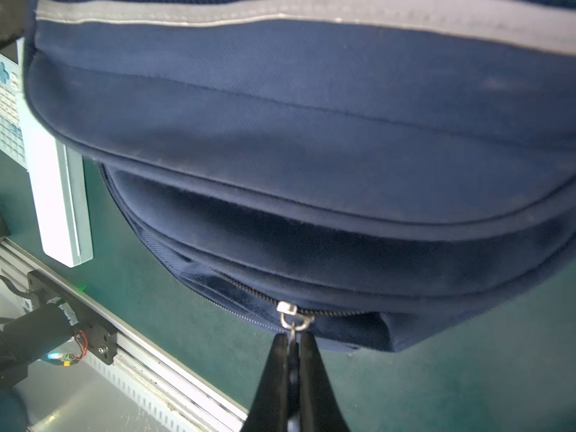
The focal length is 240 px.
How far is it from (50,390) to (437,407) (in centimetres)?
75.0

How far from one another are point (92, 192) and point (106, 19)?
300 millimetres

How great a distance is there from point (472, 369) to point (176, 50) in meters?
0.260

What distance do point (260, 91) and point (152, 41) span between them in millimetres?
43

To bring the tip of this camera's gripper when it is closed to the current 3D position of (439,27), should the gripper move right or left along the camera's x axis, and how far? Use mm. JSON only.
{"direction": "right", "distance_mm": 34}

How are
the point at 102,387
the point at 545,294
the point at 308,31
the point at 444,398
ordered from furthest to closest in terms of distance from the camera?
the point at 102,387, the point at 444,398, the point at 545,294, the point at 308,31

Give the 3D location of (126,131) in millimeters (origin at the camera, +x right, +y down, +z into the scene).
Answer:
(-54, -27, 81)

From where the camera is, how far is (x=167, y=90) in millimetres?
80

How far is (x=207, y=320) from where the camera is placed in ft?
0.955

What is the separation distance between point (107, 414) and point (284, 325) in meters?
0.575

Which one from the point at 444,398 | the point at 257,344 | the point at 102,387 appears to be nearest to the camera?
the point at 444,398

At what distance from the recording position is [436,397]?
0.663 feet

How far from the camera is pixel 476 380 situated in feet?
0.611

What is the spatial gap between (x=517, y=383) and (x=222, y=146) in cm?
25.0

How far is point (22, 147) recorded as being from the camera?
325 millimetres

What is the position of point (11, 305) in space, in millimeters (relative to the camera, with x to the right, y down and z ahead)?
(-553, 167, 500)

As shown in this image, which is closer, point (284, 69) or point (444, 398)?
point (284, 69)

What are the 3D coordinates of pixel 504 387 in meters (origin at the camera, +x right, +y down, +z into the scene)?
(0.160, 0.119, 0.179)

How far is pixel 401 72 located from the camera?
56 mm

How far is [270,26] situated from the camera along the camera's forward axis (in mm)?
62

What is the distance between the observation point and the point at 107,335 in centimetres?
36.8

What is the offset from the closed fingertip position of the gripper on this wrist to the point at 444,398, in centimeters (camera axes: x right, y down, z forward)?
(12.7, 9.2, 10.4)

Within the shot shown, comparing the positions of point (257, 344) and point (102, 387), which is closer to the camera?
point (257, 344)

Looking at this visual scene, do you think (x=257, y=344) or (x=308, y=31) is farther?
(x=257, y=344)

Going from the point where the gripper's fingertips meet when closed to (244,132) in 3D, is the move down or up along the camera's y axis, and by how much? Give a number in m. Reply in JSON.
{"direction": "up", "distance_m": 0.071}

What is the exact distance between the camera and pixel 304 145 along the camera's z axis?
65mm

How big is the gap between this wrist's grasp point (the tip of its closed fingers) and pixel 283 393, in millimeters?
28
